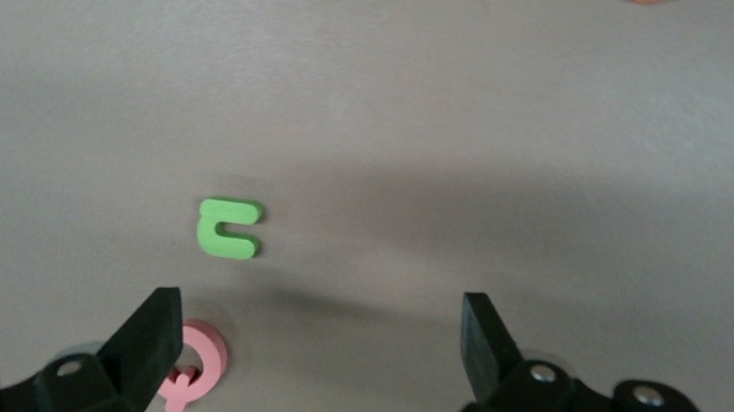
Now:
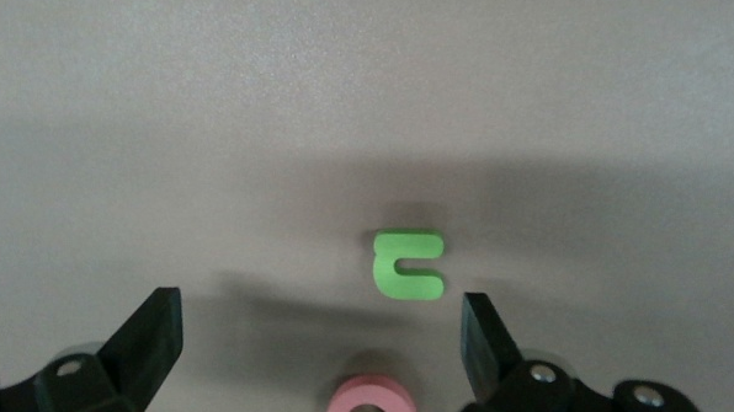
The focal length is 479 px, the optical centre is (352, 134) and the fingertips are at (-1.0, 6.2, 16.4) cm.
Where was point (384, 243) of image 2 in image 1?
[208, 207]
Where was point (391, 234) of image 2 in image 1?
[215, 200]
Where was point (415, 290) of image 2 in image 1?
[230, 250]
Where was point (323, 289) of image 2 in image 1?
[154, 241]
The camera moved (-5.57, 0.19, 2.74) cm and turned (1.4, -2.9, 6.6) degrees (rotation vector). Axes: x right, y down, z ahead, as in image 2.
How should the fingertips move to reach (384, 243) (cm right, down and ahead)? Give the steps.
In image 1: (208, 207)
Lens distortion: small
With the camera's turn undone = (208, 207) rotated by (-1.4, 2.9, -6.6) degrees = (243, 233)
Parallax in x = 243 - 384 = -141 px
Pixels from centre = 243 - 352 = -109 px
Depth = (focal length * move right - pixels from centre * move ahead) / parallax = (479 * (-5.57) - (-109) * 2.74) / (-141) = (-2668.03 - (-298.66)) / (-141) = -2369.37 / (-141) = 16.8 cm
Right of the camera = (x - centre x) * depth / focal length = (384 - 352) * 16.8 / 479 = 1.1 cm
Down from the camera = (y - centre y) * depth / focal length = (243 - 134) * 16.8 / 479 = 3.8 cm
Offset = (right, down, depth) - fingertips = (1.1, 3.8, 16.8) - (-1.0, 6.2, 16.4) = (2.1, -2.4, 0.4) cm
Between the fingers? no
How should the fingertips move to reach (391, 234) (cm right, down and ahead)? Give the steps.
In image 1: (215, 200)
Lens distortion: small
With the camera's turn undone = (215, 200) rotated by (-1.4, 2.9, -6.6) degrees = (249, 225)
Parallax in x = 249 - 391 = -142 px
Pixels from centre = 249 - 352 = -103 px
Depth = (focal length * move right - pixels from centre * move ahead) / parallax = (479 * (-5.57) - (-103) * 2.74) / (-142) = (-2668.03 - (-282.22)) / (-142) = -2385.81 / (-142) = 16.8 cm
Right of the camera = (x - centre x) * depth / focal length = (391 - 352) * 16.8 / 479 = 1.4 cm
Down from the camera = (y - centre y) * depth / focal length = (234 - 134) * 16.8 / 479 = 3.5 cm
Offset = (right, down, depth) - fingertips = (1.4, 3.5, 16.8) - (-1.0, 6.2, 16.4) = (2.4, -2.7, 0.4) cm
Between the fingers? no
